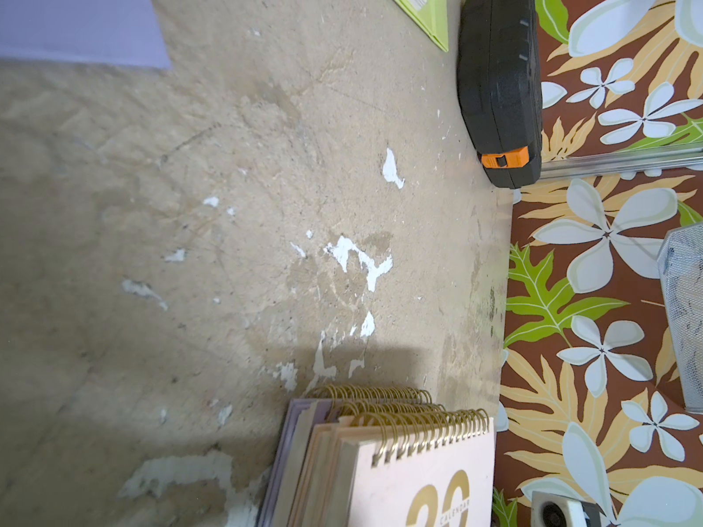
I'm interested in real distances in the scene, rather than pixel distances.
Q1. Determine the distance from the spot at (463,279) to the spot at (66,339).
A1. 33.9 cm

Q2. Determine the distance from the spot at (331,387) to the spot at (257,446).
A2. 3.9 cm

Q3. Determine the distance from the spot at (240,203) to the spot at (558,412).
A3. 70.4 cm

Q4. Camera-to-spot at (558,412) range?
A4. 56.0 cm

